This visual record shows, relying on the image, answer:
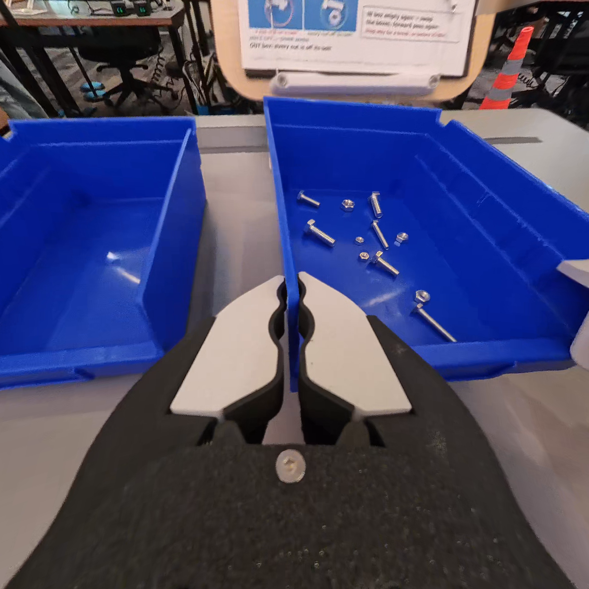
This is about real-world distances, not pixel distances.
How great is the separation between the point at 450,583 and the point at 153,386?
72mm

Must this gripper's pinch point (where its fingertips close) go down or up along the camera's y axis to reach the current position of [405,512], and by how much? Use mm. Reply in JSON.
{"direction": "down", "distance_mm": 48}

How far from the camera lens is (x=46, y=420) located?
19.9 cm

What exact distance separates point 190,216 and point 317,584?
0.967ft

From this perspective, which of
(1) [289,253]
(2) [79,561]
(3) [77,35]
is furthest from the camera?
(3) [77,35]

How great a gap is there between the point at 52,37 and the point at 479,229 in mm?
2863

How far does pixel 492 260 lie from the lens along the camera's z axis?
22.2cm

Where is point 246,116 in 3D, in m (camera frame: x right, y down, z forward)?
(-0.110, -0.410, 0.567)

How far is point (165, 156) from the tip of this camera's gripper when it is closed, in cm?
30.8

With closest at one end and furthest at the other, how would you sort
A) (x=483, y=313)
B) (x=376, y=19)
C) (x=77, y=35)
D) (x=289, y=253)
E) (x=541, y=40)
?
(x=289, y=253) < (x=483, y=313) < (x=376, y=19) < (x=77, y=35) < (x=541, y=40)

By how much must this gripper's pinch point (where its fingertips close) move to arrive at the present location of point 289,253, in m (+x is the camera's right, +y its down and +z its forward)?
(-0.002, -0.012, -0.016)

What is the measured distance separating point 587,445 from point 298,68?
46.7 cm

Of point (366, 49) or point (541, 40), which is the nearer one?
point (366, 49)

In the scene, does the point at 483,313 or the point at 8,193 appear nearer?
the point at 483,313

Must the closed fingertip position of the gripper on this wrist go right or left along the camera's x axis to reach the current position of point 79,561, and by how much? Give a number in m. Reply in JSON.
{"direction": "left", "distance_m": 0.032}

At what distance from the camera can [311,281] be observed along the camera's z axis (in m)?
0.12

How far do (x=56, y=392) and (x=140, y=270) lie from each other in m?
0.14

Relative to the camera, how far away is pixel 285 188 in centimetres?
33.7

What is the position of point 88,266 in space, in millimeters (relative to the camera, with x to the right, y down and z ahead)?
(-244, -33, 293)

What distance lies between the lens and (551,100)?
2270 mm

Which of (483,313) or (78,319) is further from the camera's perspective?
(78,319)

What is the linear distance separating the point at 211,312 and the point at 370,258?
18.0 cm

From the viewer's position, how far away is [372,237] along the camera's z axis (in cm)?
29.3

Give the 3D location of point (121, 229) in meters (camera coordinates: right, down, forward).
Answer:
(-0.232, -0.087, 0.331)

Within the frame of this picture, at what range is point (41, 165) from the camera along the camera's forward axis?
311 millimetres

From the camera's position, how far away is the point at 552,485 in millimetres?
180

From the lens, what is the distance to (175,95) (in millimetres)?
2515
